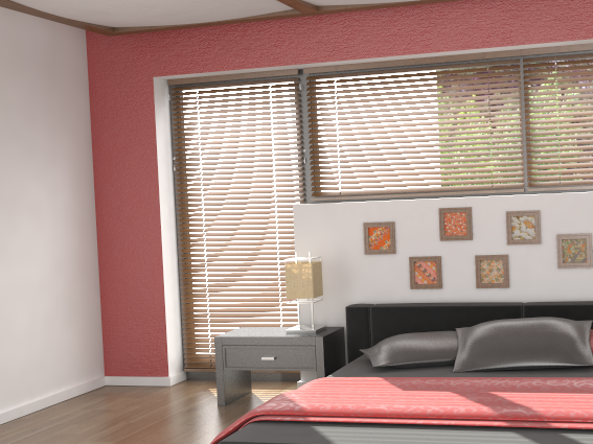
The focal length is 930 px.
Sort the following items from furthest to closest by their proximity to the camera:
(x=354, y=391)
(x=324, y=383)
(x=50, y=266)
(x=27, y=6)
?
(x=50, y=266) → (x=27, y=6) → (x=324, y=383) → (x=354, y=391)

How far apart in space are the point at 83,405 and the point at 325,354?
5.32ft

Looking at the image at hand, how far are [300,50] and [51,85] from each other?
1.63 meters

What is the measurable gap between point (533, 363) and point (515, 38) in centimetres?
204

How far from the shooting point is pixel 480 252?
5516mm

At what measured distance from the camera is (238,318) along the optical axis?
21.3ft

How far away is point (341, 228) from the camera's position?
583cm

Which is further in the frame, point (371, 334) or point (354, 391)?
point (371, 334)

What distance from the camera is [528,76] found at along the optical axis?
565 cm

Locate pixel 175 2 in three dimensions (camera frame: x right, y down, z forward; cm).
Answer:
(-65, -119, 510)

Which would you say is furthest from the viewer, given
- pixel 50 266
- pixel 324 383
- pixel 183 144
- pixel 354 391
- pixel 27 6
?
pixel 183 144

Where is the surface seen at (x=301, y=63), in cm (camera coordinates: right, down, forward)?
(4, -102, 599)

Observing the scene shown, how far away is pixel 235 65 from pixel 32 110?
1301mm

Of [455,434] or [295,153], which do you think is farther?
[295,153]

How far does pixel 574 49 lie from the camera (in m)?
5.52

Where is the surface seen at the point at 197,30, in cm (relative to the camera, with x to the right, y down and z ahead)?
(-65, -127, 624)

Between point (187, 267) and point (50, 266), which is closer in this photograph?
point (50, 266)

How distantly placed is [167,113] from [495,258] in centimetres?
253

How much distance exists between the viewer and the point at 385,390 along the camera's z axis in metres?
4.25

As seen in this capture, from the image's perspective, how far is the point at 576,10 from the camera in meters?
5.36

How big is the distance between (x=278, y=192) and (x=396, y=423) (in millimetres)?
2828

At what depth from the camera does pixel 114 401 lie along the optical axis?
6.01 meters

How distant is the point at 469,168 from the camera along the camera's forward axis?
5.86 metres
